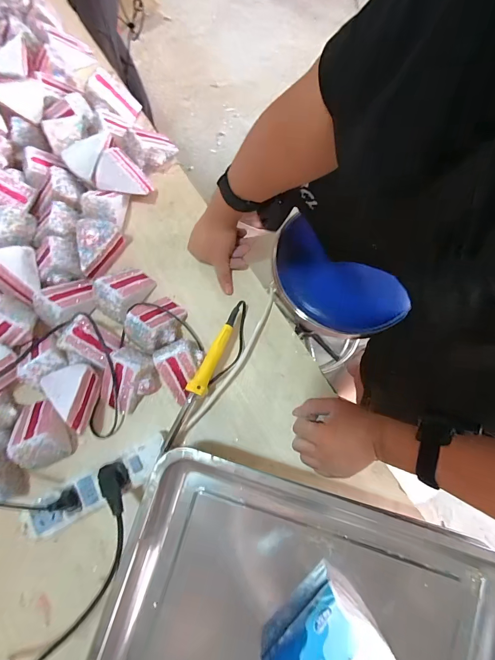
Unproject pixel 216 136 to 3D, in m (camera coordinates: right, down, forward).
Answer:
(-0.143, -0.898, 1.559)

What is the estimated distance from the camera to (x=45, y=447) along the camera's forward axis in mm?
423

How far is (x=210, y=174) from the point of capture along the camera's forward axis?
57.88 inches

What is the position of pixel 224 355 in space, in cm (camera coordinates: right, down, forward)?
(-3.5, 4.0, 52.1)

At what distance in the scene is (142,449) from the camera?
44.9 cm

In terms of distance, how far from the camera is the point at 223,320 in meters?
0.54

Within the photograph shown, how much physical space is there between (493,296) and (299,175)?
0.25 m

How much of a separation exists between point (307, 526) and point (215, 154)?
5.023ft

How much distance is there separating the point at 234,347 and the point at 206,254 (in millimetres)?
154

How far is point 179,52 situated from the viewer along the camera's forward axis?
1.69 metres

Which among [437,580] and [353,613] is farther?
[437,580]

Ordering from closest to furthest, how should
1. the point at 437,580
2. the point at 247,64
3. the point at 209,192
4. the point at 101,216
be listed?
the point at 437,580 → the point at 101,216 → the point at 209,192 → the point at 247,64

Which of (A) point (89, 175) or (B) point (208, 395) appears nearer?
(B) point (208, 395)

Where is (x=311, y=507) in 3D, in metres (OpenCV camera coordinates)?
(0.081, 0.225, 0.424)

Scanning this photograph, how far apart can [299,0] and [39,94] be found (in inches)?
75.58

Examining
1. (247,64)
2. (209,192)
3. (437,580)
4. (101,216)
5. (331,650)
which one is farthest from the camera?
(247,64)

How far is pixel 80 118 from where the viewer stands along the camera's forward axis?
58.3 centimetres

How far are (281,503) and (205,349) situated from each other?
0.24m

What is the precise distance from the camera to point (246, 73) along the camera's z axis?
1.69 m

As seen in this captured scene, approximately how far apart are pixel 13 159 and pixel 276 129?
49.2 cm

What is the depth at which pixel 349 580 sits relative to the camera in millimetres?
432

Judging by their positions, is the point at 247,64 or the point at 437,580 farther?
the point at 247,64

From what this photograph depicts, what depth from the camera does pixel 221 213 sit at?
50.1 cm
